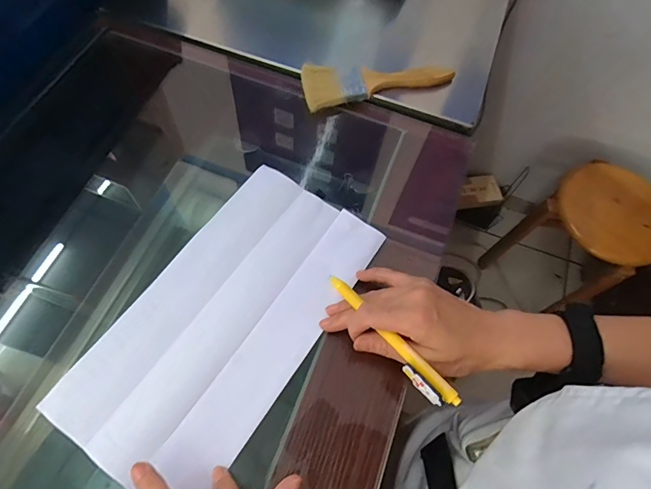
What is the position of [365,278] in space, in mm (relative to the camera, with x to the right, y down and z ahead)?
(37, 31, 387)

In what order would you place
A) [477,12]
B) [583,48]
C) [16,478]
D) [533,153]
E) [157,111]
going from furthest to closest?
[157,111]
[533,153]
[583,48]
[477,12]
[16,478]

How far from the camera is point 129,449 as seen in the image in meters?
0.317

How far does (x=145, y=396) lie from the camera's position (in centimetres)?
34.0

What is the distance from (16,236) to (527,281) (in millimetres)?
1454

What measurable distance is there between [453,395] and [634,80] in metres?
1.133

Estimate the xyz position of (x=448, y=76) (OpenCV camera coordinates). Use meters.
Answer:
(0.149, -0.203, 0.497)

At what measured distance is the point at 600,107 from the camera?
3.769 ft

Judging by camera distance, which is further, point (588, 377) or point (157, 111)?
point (157, 111)

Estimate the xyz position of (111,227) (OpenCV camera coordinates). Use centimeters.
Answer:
(-112.0, -8.7, 215.9)

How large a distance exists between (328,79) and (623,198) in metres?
0.992

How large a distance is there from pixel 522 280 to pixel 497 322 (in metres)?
1.259

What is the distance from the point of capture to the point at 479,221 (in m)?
1.459

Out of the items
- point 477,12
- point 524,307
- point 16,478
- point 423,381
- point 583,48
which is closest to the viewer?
point 423,381

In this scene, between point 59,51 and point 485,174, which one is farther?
point 485,174

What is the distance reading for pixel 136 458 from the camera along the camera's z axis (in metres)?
0.314

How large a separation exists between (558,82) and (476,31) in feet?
1.271

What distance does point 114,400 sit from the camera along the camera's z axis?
0.338 metres

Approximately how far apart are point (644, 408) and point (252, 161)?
1.611 m

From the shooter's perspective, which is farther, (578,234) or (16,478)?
(578,234)

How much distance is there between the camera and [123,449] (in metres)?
0.318

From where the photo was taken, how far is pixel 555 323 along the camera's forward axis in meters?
0.339

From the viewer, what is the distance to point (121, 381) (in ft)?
1.129
